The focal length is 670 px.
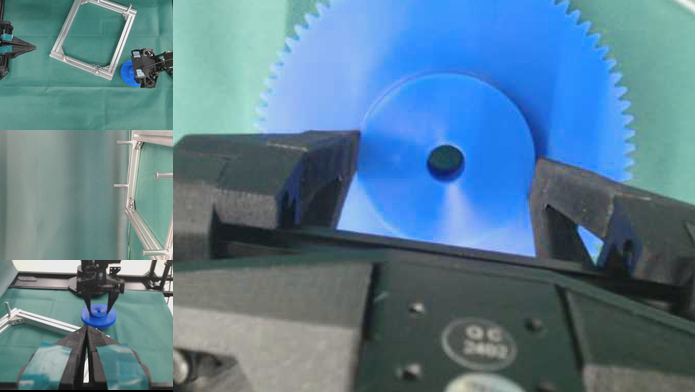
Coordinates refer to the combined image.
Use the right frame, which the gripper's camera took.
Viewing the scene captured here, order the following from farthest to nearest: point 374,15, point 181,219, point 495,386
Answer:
point 374,15 > point 181,219 > point 495,386

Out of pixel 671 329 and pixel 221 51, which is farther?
pixel 221 51

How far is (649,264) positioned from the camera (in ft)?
0.398

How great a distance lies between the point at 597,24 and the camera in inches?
8.60

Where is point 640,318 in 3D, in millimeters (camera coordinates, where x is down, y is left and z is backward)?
(18, -31, -100)

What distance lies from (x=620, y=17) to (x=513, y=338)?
0.158 meters

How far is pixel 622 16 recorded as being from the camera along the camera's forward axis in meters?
0.217

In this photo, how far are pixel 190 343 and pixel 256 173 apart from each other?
4.0 cm

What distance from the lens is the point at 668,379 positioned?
89 millimetres

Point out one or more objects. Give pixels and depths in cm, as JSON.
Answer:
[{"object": "hub", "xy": [444, 190], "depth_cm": 18.4}]

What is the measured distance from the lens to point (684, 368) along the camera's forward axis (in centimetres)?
9.1

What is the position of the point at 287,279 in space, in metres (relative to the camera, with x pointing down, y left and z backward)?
(0.012, 0.021, -0.098)

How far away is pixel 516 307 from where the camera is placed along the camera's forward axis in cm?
9.5

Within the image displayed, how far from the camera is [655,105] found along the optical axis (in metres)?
0.226

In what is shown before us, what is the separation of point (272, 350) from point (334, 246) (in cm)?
4.0

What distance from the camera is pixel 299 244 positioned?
125 millimetres

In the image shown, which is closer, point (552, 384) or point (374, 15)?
point (552, 384)
